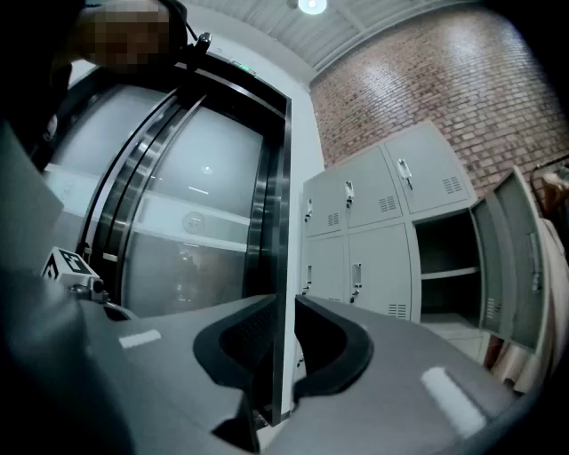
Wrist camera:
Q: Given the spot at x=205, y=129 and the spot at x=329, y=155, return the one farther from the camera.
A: the spot at x=329, y=155
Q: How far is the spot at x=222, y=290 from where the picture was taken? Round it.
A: about 71 cm
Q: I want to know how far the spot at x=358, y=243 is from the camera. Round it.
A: about 58 cm
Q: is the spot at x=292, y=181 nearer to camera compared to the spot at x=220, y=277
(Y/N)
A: N
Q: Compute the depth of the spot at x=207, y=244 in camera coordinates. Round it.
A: about 72 cm
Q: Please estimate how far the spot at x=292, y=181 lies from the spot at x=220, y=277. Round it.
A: about 83 cm
